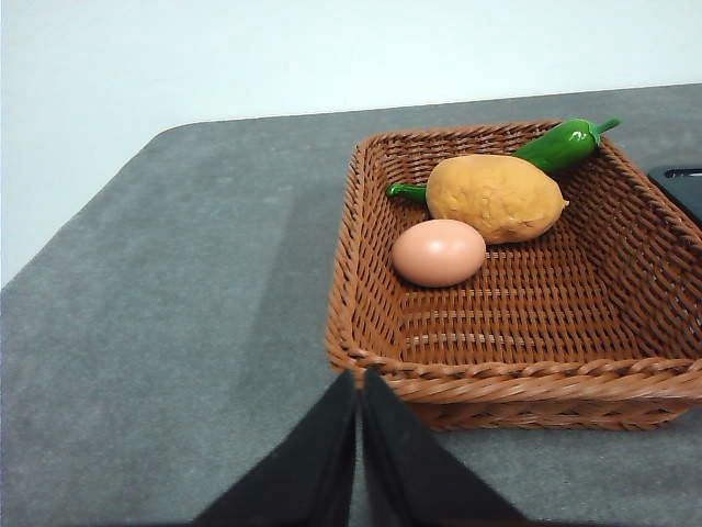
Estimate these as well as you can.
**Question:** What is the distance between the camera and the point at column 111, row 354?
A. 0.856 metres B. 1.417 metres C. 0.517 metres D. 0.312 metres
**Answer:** D.

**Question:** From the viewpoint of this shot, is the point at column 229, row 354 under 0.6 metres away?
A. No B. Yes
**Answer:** B.

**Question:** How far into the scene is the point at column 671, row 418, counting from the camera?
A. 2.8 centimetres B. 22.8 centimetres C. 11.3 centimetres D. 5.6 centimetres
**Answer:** B.

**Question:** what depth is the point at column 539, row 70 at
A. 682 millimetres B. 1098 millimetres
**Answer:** A.

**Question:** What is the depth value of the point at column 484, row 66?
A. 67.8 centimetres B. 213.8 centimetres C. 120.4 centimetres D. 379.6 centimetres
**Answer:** A.

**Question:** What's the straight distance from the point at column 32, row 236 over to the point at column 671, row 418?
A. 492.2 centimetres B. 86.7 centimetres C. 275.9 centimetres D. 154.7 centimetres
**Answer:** B.

